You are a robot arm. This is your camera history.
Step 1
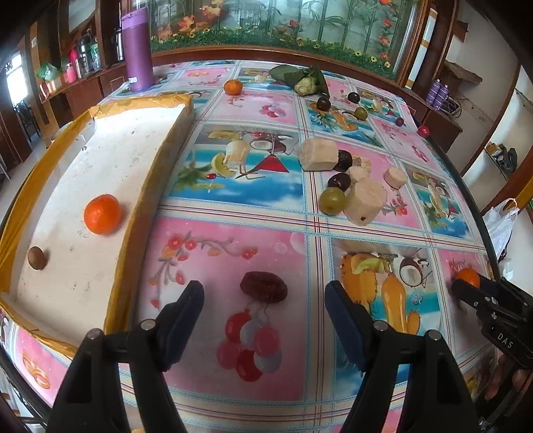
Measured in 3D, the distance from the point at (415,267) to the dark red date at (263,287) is 14.7 centimetres.
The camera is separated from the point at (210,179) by 18.2 centimetres.
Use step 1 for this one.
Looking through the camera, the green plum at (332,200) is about 16.2 centimetres away.
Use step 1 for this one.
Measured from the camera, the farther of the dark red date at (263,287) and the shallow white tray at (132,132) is the shallow white tray.
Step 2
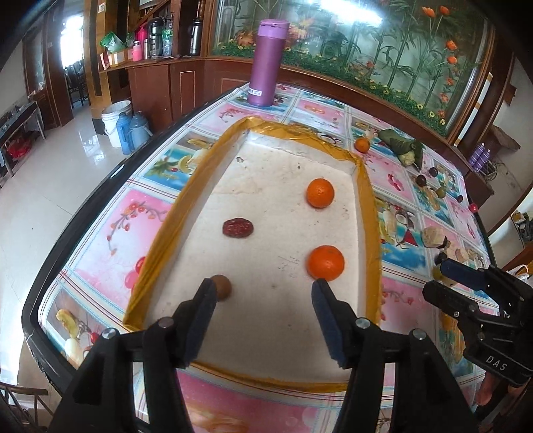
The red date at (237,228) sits 19.2 centimetres from the camera.
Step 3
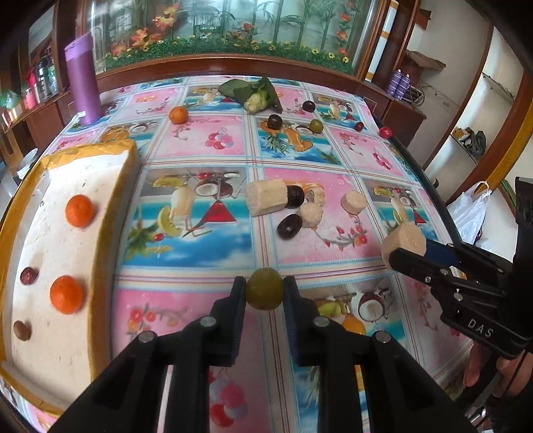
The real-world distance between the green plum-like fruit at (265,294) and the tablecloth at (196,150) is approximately 21.5 centimetres.
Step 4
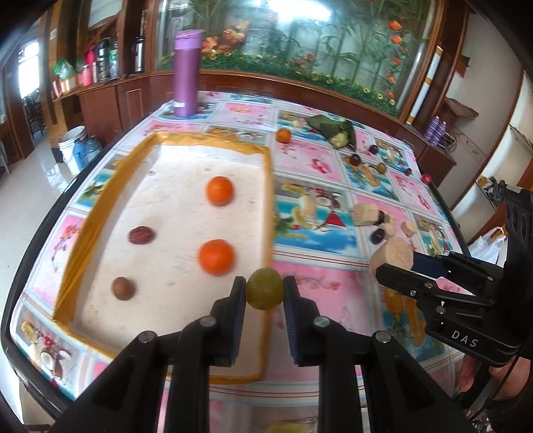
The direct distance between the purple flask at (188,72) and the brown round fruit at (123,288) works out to 43.7 centimetres.
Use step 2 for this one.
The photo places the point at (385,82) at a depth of 85.3 centimetres.
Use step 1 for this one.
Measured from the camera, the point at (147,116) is 22.3 centimetres away.
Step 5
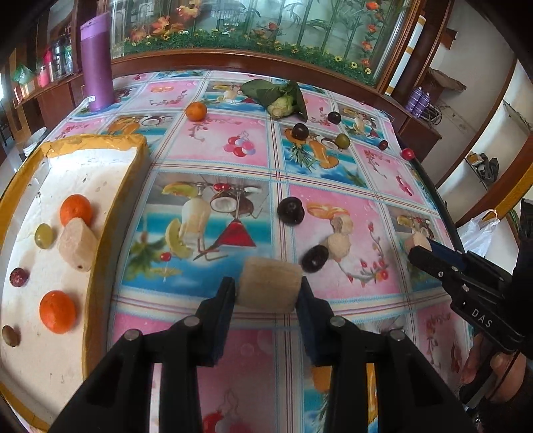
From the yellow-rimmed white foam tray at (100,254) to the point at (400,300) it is 26.8 centimetres.
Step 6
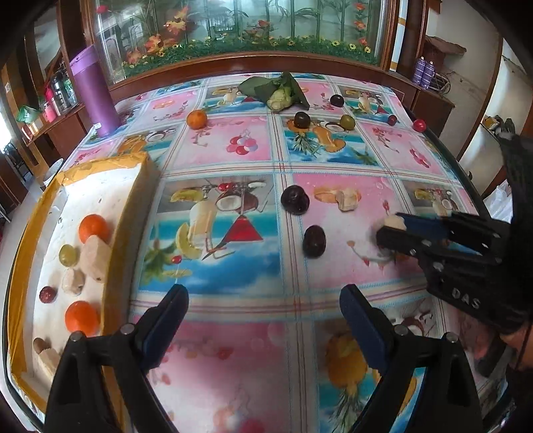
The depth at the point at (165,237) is 17.4 centimetres.
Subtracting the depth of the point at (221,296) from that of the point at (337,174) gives 7.0 centimetres.
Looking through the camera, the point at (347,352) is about 12.0 centimetres away.
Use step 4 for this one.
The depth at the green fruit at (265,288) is 10.8 centimetres.
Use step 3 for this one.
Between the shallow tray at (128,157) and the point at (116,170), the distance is 5.5 centimetres.
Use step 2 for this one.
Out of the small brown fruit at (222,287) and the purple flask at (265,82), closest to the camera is the small brown fruit.
